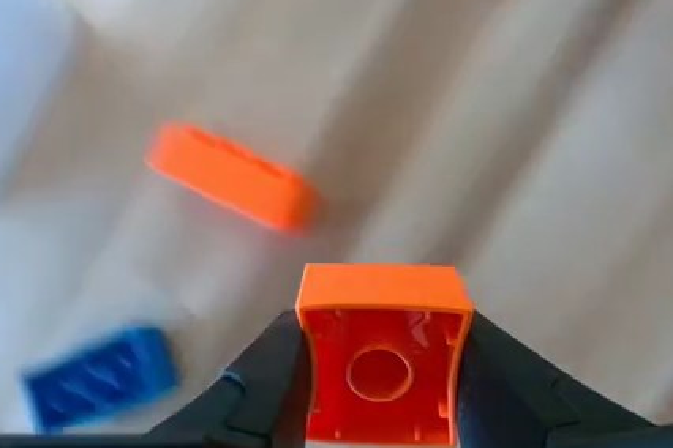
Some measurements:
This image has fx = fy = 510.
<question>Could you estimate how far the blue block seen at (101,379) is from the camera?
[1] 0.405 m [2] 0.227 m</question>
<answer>[2]</answer>
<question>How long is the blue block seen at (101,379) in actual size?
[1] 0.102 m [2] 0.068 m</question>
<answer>[2]</answer>
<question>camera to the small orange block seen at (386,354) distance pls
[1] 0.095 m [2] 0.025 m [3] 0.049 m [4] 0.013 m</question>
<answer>[1]</answer>
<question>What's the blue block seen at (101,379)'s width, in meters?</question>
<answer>0.034 m.</answer>
